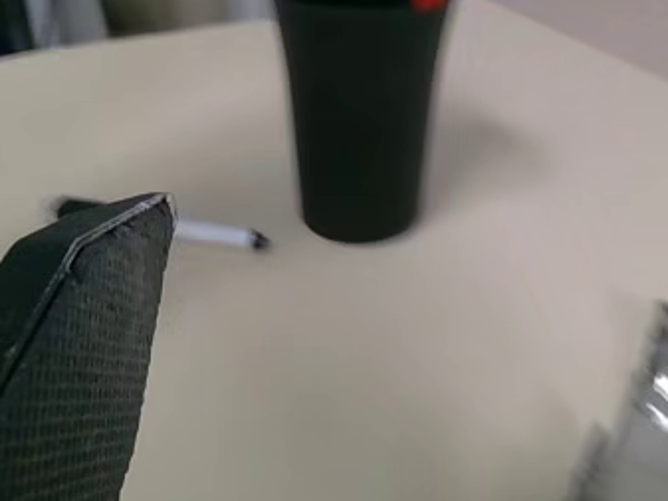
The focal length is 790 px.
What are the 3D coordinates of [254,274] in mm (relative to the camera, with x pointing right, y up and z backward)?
(-34, -10, -348)

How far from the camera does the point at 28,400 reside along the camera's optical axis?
65 millimetres

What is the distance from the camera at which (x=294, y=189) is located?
0.405 meters

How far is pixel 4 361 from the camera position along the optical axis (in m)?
0.063

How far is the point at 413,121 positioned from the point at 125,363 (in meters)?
0.270

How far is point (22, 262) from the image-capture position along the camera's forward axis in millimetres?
73

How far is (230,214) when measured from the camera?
1.266 ft

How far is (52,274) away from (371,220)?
290mm

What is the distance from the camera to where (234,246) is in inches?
14.39

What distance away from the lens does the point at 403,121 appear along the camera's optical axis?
0.334 metres

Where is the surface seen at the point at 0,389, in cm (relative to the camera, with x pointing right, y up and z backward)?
(-2.5, -1.0, -6.2)

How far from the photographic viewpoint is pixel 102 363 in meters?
0.079

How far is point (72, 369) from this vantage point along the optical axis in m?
0.072

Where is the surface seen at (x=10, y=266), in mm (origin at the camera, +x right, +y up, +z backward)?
(-29, -1, -73)
